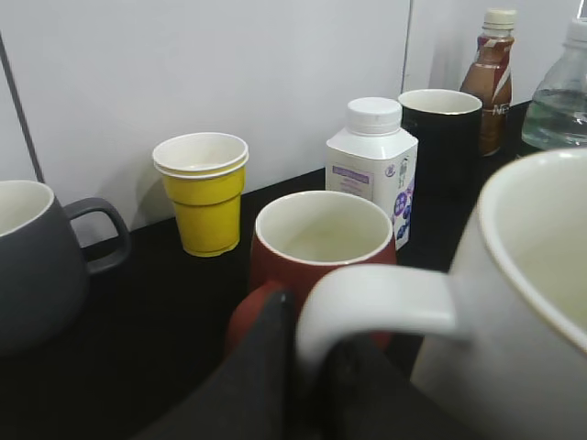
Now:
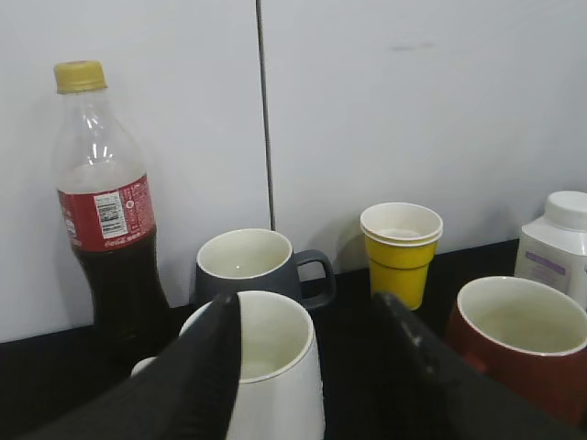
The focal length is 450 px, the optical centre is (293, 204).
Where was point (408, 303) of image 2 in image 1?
[222, 244]
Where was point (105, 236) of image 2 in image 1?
out of view
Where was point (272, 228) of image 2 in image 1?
[39, 179]
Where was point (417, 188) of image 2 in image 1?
[223, 117]
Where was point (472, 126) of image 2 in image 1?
[273, 43]
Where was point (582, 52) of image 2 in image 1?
out of view
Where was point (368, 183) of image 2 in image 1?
[162, 114]
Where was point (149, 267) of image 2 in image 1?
out of view
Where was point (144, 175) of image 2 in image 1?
out of view
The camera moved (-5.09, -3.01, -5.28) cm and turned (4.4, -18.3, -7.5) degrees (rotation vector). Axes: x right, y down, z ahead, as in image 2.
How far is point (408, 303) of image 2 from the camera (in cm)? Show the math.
In image 1: (222, 244)
Lens distortion: small
Corrected for the turn = (222, 244) rotated by (-4.4, 18.3, 7.5) degrees = (360, 279)
Disparity in x = 360 − 408 = -48 px
Pixels from centre = 360 − 293 = 67 px
Depth = (focal length × move right − pixels from centre × move ahead) ÷ disparity = (450 × (-5.09) − 67 × (-5.28)) ÷ (-48) = (-2290.5 − (-353.76)) ÷ (-48) = -1936.74 ÷ (-48) = 40.3 cm
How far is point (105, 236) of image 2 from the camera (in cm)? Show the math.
In image 1: out of view, so can't triangulate
Estimated depth ≈ 31.3 cm
